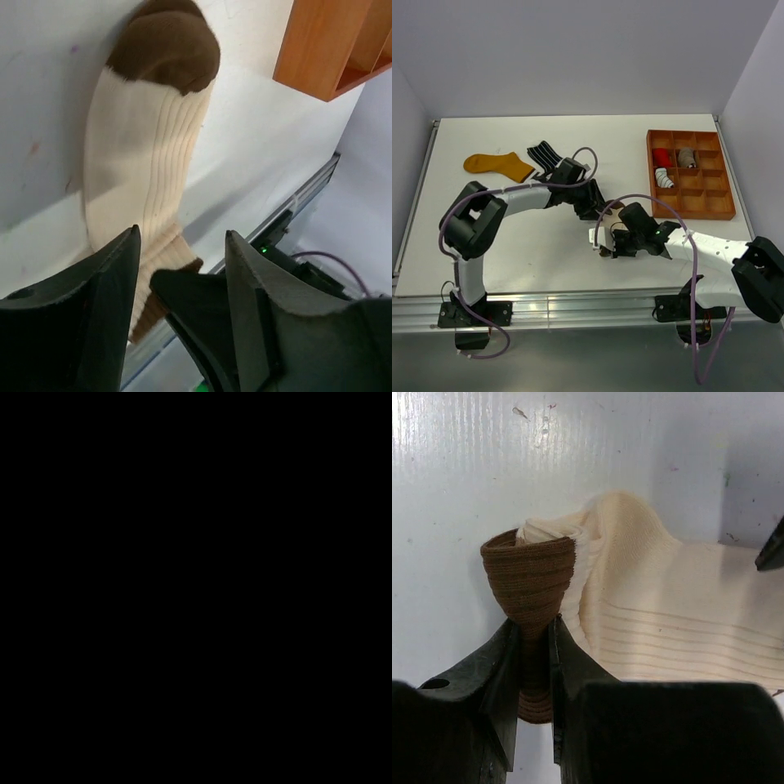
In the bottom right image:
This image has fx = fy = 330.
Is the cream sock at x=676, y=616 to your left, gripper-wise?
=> No.
